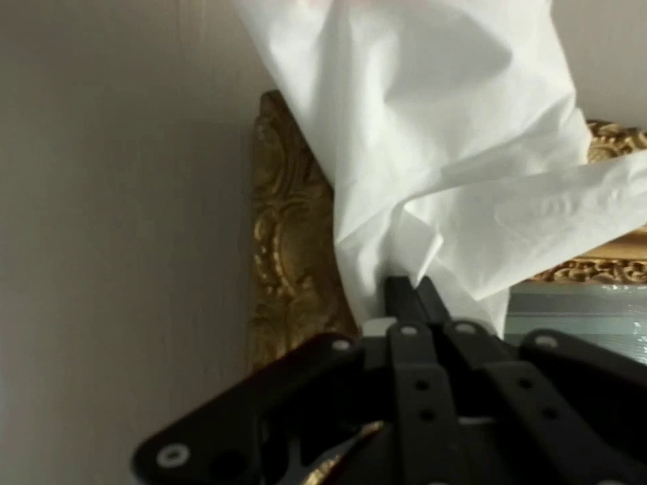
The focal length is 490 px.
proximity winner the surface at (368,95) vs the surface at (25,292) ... the surface at (368,95)
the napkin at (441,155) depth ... 164 mm
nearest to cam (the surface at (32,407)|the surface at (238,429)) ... the surface at (238,429)
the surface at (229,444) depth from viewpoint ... 88 mm
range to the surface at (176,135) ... 199 mm
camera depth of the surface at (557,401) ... 92 mm
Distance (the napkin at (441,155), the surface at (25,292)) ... 162 mm
